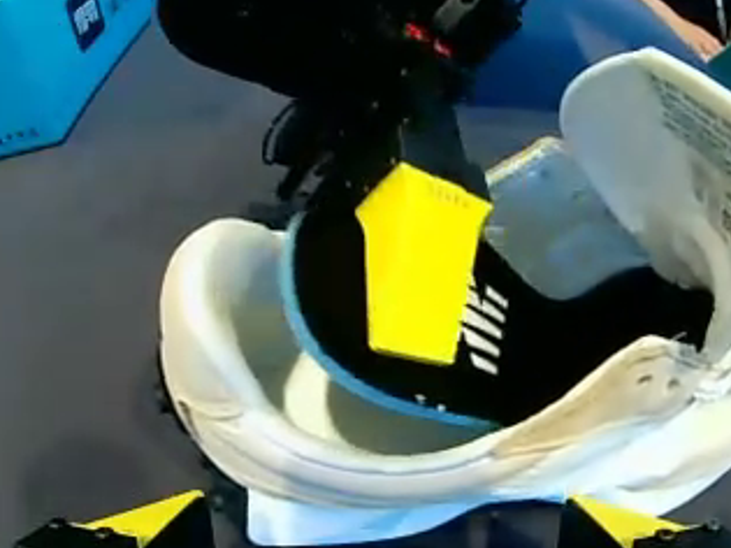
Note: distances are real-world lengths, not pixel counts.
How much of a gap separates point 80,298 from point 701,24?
135.8cm

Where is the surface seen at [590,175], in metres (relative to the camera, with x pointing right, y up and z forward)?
(0.061, 0.028, 0.123)

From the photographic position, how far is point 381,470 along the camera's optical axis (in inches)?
4.32

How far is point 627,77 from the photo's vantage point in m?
0.089

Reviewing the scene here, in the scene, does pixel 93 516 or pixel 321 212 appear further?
pixel 93 516

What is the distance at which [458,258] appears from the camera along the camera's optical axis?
106mm

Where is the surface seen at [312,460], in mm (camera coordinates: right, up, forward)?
(-13, -44, 111)

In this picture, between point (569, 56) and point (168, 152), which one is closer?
point (168, 152)

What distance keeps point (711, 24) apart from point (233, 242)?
134.0 cm

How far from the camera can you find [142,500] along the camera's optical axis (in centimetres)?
18.1

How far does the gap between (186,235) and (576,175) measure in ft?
0.708

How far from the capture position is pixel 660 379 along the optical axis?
0.314 ft

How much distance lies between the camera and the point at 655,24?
1.599ft

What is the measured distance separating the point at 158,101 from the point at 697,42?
1096 millimetres

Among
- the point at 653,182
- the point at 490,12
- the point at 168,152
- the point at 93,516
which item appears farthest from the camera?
the point at 168,152

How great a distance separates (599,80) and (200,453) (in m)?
0.198

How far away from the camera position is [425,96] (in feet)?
0.408

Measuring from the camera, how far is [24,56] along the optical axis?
10.83 inches

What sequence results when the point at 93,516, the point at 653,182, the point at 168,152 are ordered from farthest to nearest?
the point at 168,152 → the point at 93,516 → the point at 653,182

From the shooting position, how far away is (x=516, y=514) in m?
0.177

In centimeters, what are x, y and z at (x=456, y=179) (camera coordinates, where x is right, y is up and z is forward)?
(2.0, 2.1, 10.9)

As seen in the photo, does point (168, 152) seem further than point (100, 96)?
No

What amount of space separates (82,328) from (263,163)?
0.495 ft
